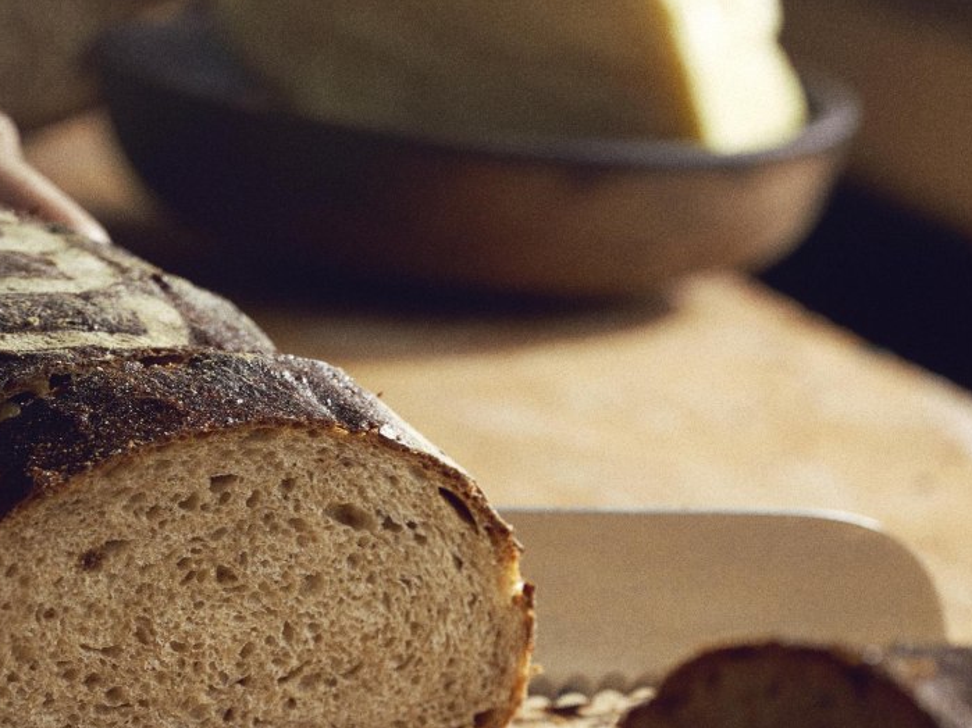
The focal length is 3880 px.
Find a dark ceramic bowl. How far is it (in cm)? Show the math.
Position in the image: (451, 184)
Edge pixels: (120, 141), (810, 225)
Apparent size = sqrt((810 - 120)**2 + (225 - 141)**2) = 695 px
Real size ~ 19.5 cm
Distance = focal length * real size / apparent size = 3880 * 19.5 / 695 = 108.9 cm
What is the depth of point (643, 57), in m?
1.066
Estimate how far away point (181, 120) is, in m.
1.119
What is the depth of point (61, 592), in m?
0.788
